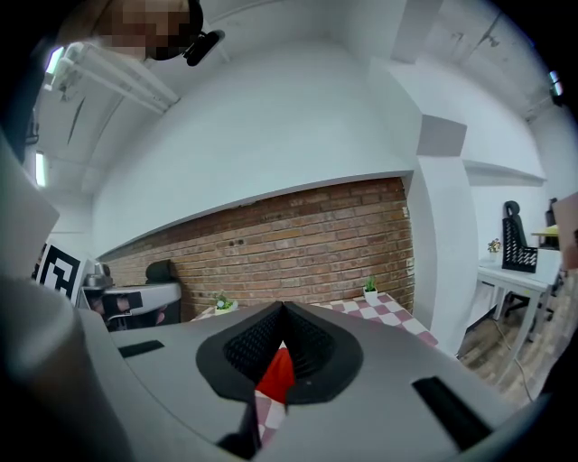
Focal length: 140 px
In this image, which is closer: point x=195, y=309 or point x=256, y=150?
Point x=256, y=150

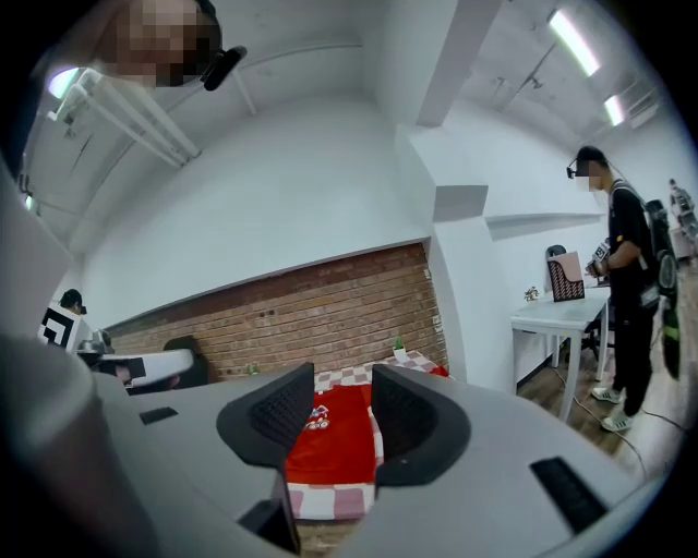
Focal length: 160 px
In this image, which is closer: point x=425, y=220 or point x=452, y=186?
Point x=452, y=186

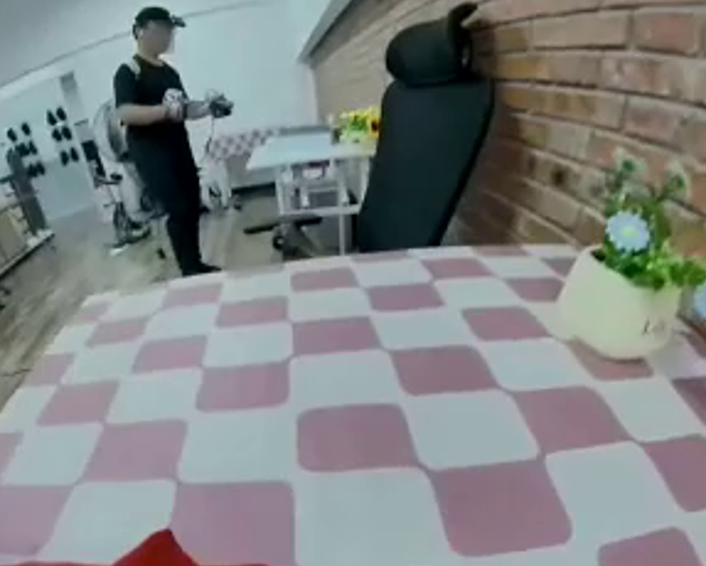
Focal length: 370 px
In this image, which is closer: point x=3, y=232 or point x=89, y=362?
Point x=89, y=362

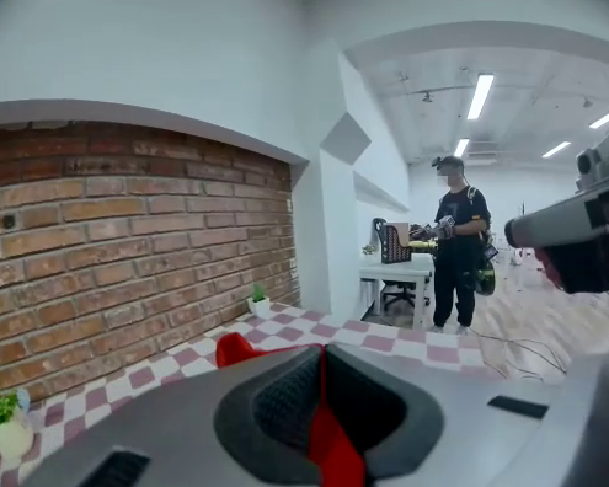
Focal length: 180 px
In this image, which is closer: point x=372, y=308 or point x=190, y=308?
Point x=190, y=308

